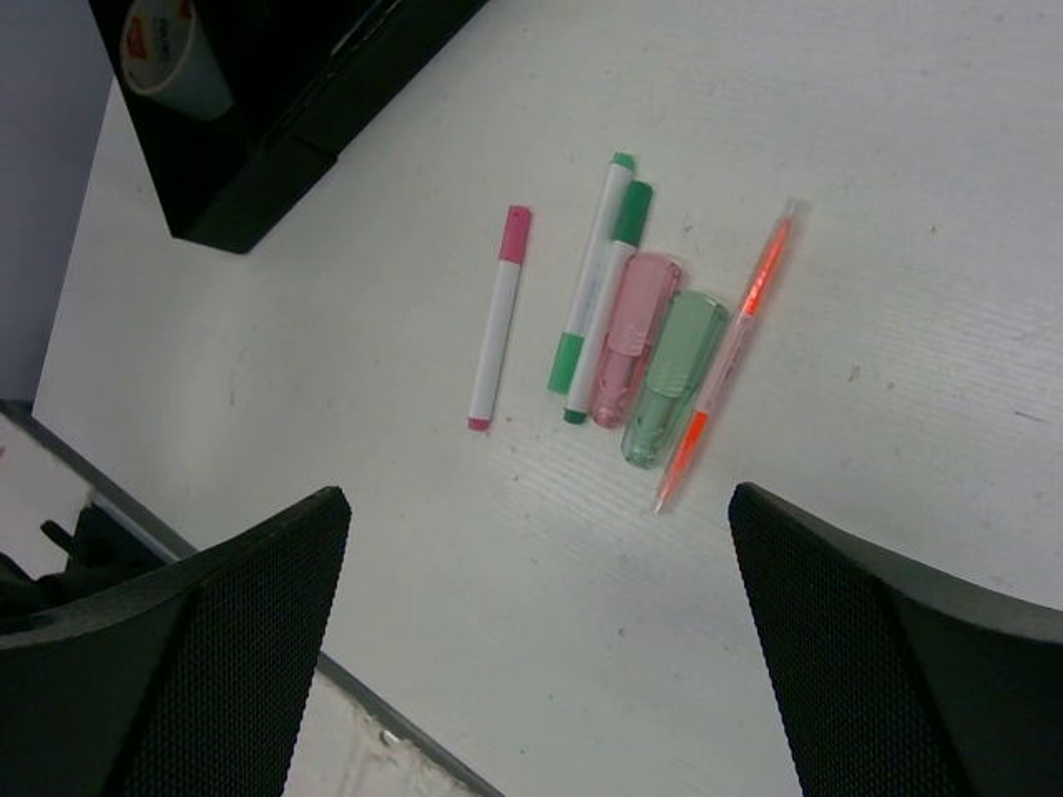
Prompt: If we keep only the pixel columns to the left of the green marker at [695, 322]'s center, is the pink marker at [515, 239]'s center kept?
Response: yes

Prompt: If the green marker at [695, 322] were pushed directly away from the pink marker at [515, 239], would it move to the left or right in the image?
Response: right

